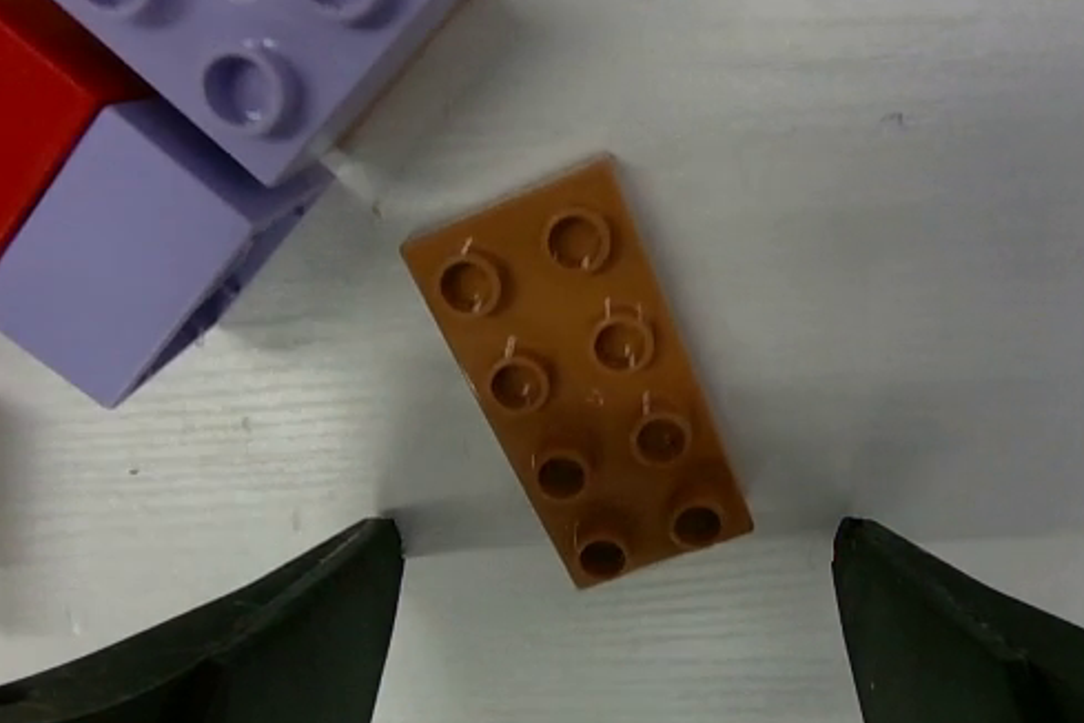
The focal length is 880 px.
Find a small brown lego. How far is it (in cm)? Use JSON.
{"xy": [539, 287], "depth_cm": 12.2}
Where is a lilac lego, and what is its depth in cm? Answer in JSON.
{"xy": [149, 231], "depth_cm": 9.5}
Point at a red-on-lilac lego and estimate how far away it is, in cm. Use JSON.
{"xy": [269, 7], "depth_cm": 8.7}
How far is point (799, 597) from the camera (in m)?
0.156
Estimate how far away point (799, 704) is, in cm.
16.7
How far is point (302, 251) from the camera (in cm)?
12.8
